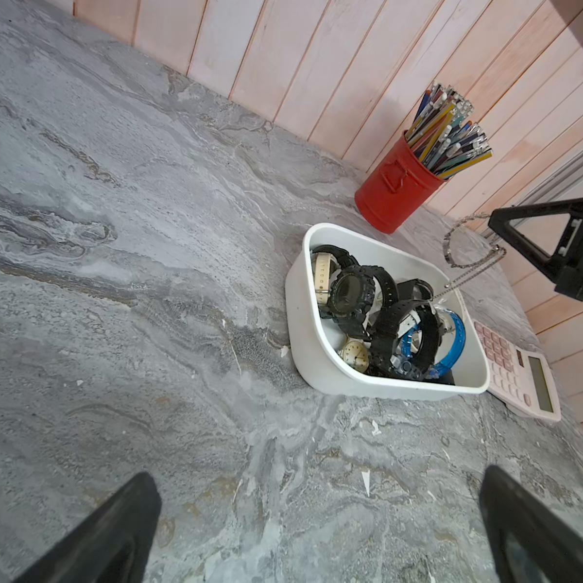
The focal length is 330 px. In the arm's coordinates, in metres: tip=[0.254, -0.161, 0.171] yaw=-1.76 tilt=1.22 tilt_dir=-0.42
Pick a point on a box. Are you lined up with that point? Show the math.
Box: pixel (300, 303)
Where the gripper would land if lowered straight down: (179, 536)
Offset right in the image: about 0.053 m
Offset up in the image: about 0.164 m
Image right, in the arm's axes = (cos(yaw), sin(yaw)) = (cos(-1.76), sin(-1.76)) = (-0.188, -0.982)
Image up, in the arm's axes = (-sin(yaw), cos(yaw)) = (0.982, -0.188)
Move = offset right * image right + offset up * image up = 0.053 * (-0.188, -0.982) + 0.164 * (0.982, -0.188) = (0.151, -0.083) m
Goal = tip + move = (0.254, -0.161) + (0.151, -0.083) = (0.405, -0.244) m
Length of the move = sqrt(0.151^2 + (-0.083)^2) = 0.172 m
Lined up (within 0.02 m)? 0.172 >= 0.02, so no
